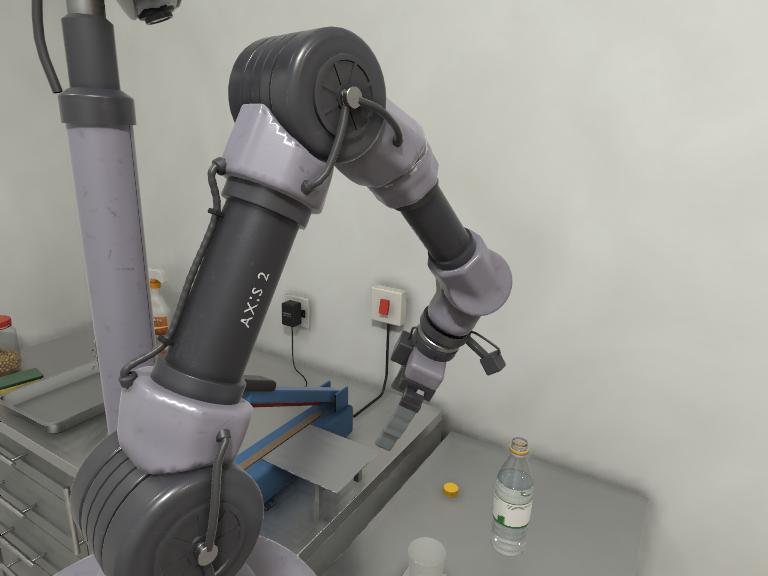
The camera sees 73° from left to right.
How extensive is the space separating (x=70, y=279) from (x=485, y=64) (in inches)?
56.52

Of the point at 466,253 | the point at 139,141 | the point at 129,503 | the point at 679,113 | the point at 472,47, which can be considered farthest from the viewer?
the point at 139,141

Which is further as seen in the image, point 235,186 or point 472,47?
point 472,47

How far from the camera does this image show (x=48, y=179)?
1.568 meters

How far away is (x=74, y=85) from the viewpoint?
1.386ft

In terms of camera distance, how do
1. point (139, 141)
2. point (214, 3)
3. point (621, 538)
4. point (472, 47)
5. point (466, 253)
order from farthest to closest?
point (139, 141), point (214, 3), point (472, 47), point (621, 538), point (466, 253)

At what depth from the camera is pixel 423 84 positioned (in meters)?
1.119

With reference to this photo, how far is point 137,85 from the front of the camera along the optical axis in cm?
159.7

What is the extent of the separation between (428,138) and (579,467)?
0.795 m

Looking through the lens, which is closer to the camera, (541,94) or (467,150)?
(541,94)

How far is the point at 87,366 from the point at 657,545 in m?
1.437

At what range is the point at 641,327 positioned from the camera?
1005 millimetres

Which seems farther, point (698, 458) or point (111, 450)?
point (698, 458)

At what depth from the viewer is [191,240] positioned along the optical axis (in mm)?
1635

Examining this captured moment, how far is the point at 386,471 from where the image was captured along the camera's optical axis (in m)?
1.064

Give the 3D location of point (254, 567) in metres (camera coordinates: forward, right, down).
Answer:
(0.559, -0.139, 0.301)

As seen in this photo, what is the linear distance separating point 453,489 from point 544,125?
74.7 cm

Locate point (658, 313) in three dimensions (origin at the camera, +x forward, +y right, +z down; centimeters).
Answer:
(98.3, 52.0, 4.8)

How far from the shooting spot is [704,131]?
88.0 cm

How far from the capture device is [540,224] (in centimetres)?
105.9

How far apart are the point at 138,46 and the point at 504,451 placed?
1.540 meters

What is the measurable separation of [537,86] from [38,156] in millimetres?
1420

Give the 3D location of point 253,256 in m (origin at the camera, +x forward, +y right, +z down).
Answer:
(0.384, -0.097, -0.023)
